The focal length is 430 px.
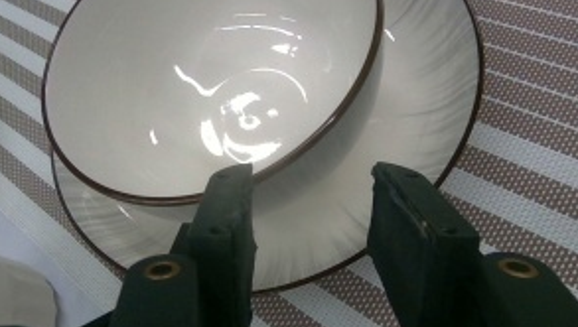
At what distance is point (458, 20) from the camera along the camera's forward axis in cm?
16.7

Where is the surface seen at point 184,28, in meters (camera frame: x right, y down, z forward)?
(-0.047, -0.060, 0.189)

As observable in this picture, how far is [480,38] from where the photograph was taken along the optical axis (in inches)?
6.16

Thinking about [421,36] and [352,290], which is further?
[421,36]

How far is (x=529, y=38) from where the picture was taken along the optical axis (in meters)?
0.189

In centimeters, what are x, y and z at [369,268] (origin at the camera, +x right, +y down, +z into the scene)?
(3.0, 4.0, 16.2)

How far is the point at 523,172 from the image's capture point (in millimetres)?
165

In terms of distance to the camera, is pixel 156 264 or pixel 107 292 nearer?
pixel 156 264

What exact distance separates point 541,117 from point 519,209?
0.134 feet

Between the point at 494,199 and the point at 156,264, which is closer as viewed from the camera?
the point at 156,264

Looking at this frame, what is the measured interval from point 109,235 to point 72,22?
0.081m

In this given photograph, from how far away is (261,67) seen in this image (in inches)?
7.67

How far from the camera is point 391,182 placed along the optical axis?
93 millimetres

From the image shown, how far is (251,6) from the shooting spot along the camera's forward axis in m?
0.185

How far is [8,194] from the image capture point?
0.220 meters

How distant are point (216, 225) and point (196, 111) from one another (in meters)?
0.127
